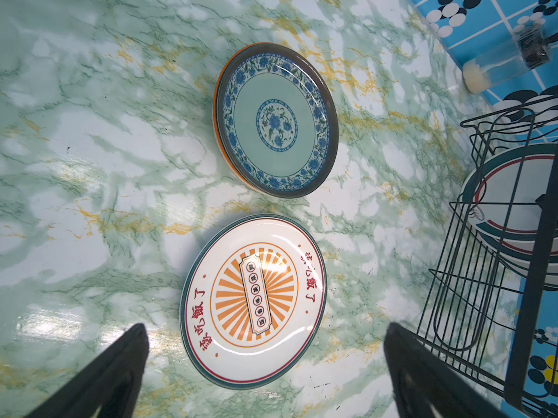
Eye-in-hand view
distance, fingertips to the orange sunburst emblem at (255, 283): 195 millimeters.
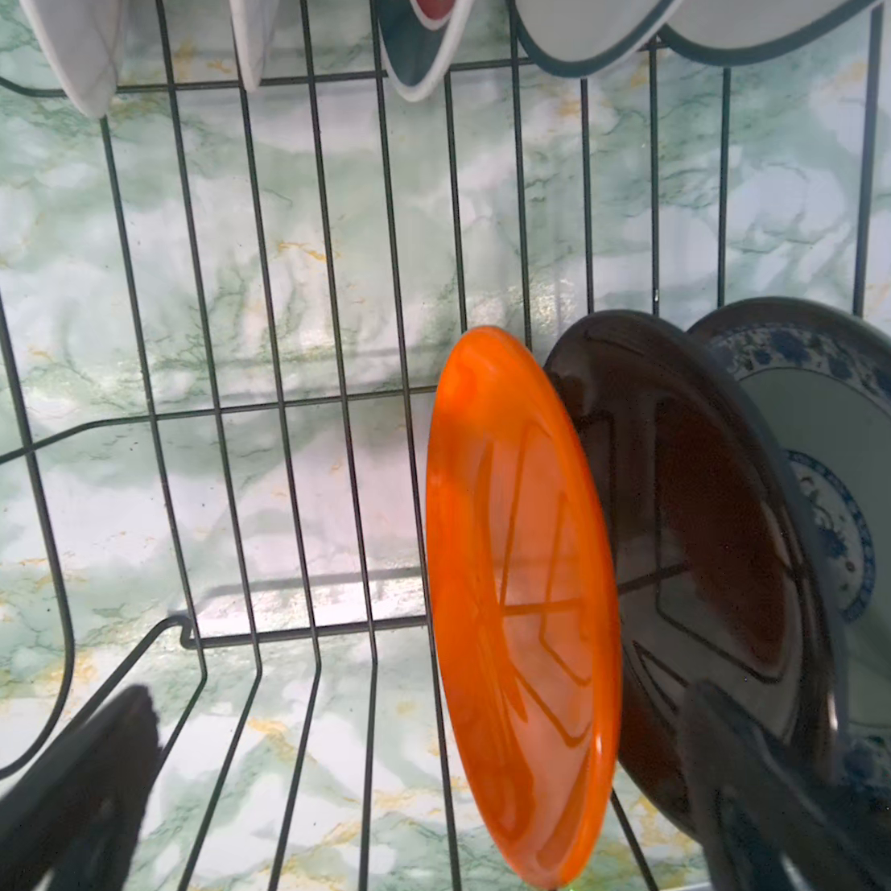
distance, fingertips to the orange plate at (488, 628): 94 millimeters.
